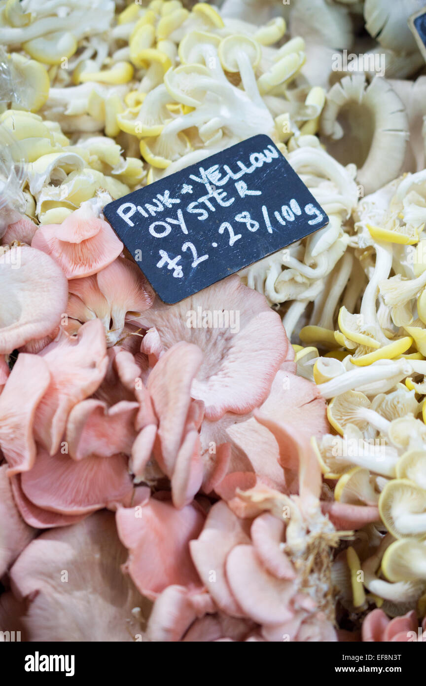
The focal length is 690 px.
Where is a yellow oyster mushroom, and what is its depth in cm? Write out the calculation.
Pixel: (354, 413)
Edge pixels: (328, 404), (388, 424)
Size in pixels = √((388 − 328)² + (424 − 404)²) = 63 px
Real size ≈ 2.9 cm
Distance = focal length × real size / size in pixels = 690 × 2.9 / 63 = 31.8 cm
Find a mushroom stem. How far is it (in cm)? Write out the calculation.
Pixel: (374, 288)
Edge pixels: (376, 337), (382, 243)
Size in pixels = √((382 − 376)² + (337 − 243)²) = 94 px
Real size ≈ 4.9 cm
Distance = focal length × real size / size in pixels = 690 × 4.9 / 94 = 36.0 cm
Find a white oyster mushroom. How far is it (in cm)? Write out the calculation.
Pixel: (366, 128)
Edge pixels: (348, 76), (383, 184)
Size in pixels = √((383 − 348)² + (184 − 76)²) = 114 px
Real size ≈ 6.9 cm
Distance = focal length × real size / size in pixels = 690 × 6.9 / 114 = 41.8 cm
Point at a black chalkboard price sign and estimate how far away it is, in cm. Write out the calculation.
Pixel: (214, 216)
Edge pixels: (128, 249), (304, 186)
Size in pixels = √((304 − 128)² + (249 − 186)²) = 187 px
Real size ≈ 9.3 cm
Distance = focal length × real size / size in pixels = 690 × 9.3 / 187 = 34.3 cm
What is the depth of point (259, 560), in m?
0.26
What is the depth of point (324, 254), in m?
0.37
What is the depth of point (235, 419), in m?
0.31
